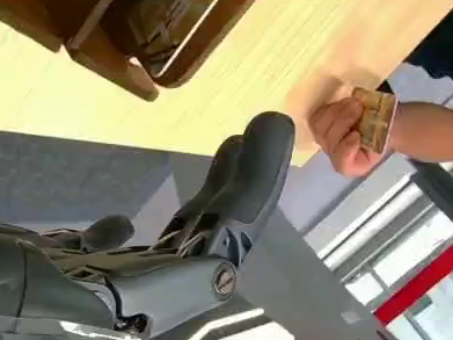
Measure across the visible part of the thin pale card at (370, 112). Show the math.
Real span ≈ 5.7 cm
Endpoints: (364, 147), (375, 91)
Span in the image = √((375 − 364)² + (147 − 91)²) = 57 px
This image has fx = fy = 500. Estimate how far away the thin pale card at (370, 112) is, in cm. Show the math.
Depth = focal length × real span ÷ span in the image = 500 × 5.7 ÷ 57 = 50.0 cm
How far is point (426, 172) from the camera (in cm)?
342.1
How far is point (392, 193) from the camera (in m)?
3.47
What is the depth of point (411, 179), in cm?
346.7
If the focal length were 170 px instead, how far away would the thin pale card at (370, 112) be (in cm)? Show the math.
Depth = focal length × real span ÷ span in the image = 170 × 5.7 ÷ 57 = 17.0 cm
